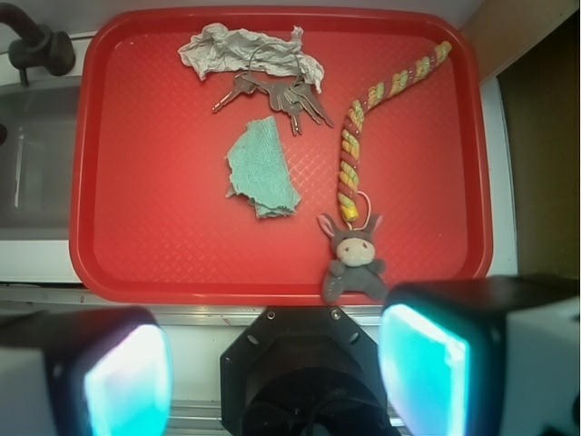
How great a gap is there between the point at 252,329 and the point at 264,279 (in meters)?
0.047

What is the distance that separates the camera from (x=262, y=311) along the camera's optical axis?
280 millimetres

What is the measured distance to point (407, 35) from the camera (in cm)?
31.1

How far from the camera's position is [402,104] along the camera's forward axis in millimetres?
304

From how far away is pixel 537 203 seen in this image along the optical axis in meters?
0.277

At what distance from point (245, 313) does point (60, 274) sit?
191 mm

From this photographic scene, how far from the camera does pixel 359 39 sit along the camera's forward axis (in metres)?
0.309

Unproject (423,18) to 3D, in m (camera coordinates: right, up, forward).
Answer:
(0.158, 0.218, 0.302)

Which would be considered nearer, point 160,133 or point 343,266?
point 343,266

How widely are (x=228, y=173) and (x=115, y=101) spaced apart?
14.1cm

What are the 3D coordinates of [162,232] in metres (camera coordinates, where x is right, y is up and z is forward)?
(-0.109, -0.009, 0.288)

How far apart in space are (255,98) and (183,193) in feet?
0.393

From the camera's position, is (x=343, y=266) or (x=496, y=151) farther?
(x=496, y=151)

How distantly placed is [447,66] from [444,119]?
6.3 centimetres

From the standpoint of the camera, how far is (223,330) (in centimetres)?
28.4

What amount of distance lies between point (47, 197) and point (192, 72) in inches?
7.79

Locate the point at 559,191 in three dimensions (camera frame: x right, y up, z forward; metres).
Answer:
(0.262, 0.029, 0.252)

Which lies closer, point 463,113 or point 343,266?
point 343,266

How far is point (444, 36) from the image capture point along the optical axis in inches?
12.02

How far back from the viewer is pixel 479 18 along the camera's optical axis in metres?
0.283

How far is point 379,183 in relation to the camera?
0.296m
